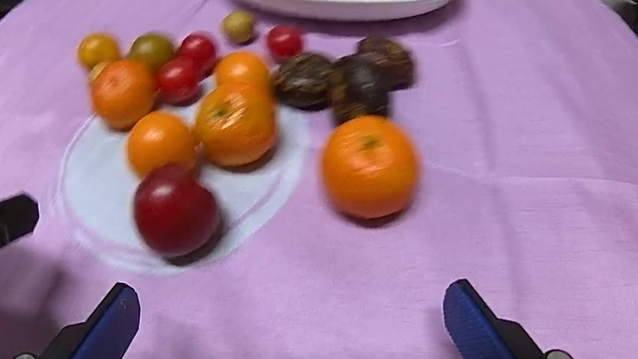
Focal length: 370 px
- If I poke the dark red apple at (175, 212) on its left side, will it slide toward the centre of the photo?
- yes
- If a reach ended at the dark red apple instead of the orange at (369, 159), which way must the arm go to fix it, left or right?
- right
